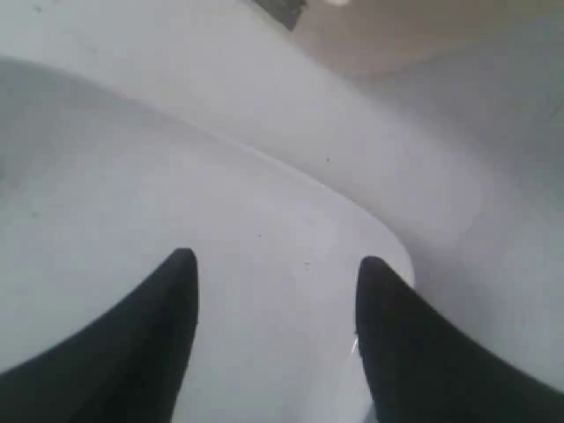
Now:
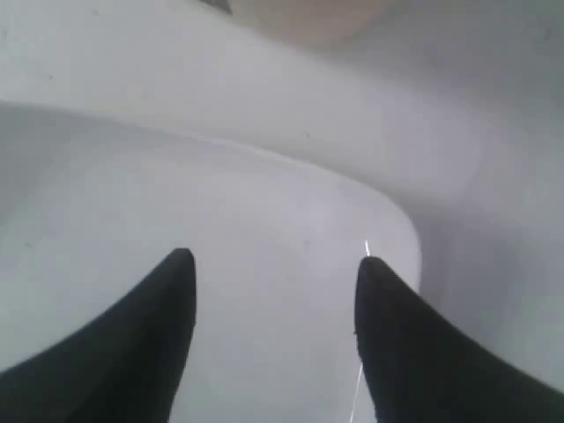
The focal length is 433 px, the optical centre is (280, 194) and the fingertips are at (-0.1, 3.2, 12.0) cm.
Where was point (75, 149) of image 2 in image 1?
[105, 126]
